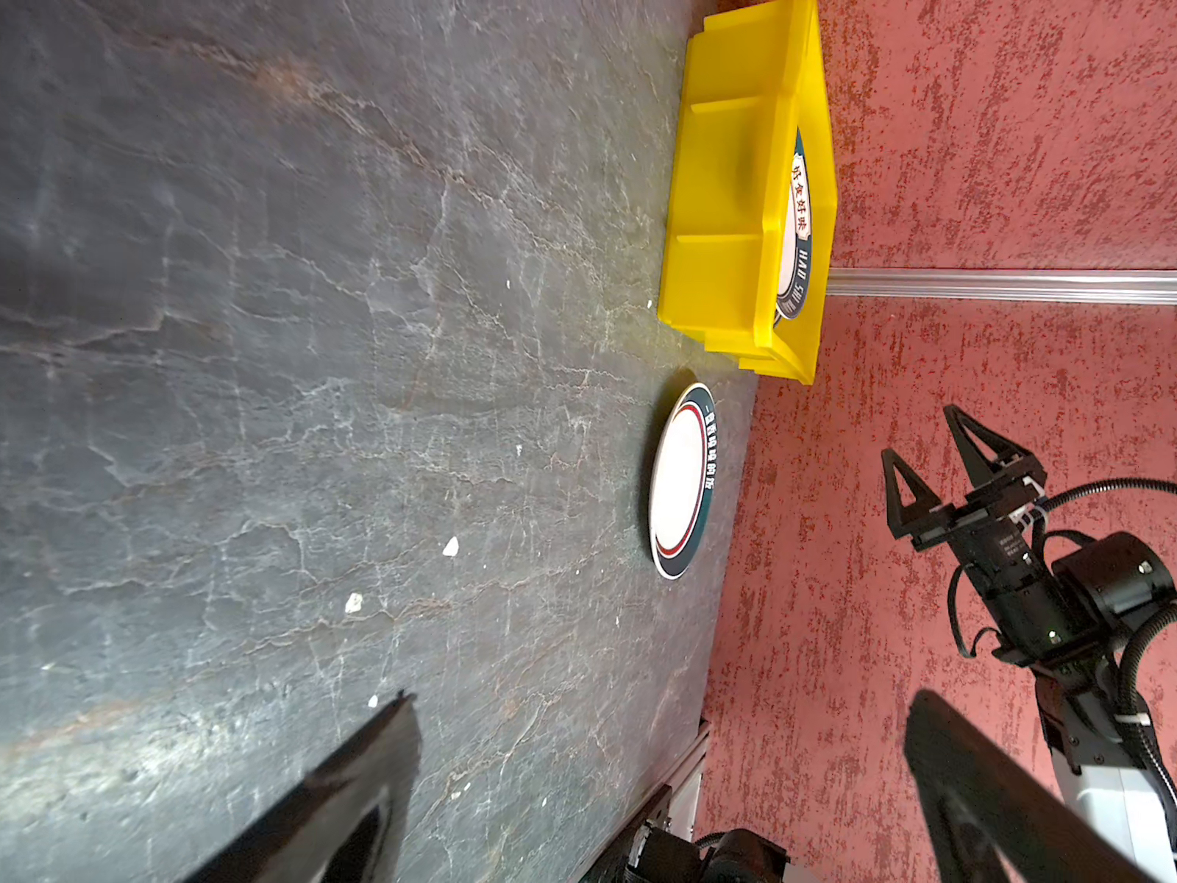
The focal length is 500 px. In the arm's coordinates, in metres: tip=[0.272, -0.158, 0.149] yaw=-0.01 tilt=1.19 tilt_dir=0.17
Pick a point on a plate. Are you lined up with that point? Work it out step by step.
Plate: pixel (685, 461)
Spot straight below the gripper: (208, 571)
Offset right in the picture ≈ 0.385 m
Offset up in the picture ≈ -0.093 m (measured parallel to the ground, though from here the point appears above the landing spot)
Picture right, in the arm's axes = (cos(yaw), sin(yaw)) = (cos(-0.01), sin(-0.01)) = (1.000, -0.010)
Picture up, in the arm's axes = (-sin(yaw), cos(yaw)) = (0.010, 1.000)
Move = offset right * picture right + offset up * picture up = 0.385 * (1.000, -0.010) + (-0.093) * (0.010, 1.000) = (0.384, -0.097) m
New position = tip + move = (0.272, -0.158) + (0.384, -0.097) = (0.656, -0.255) m
Length of the move = sqrt(0.384^2 + (-0.097)^2) = 0.396 m
Lined up (within 0.02 m)? 0.396 >= 0.02, so no
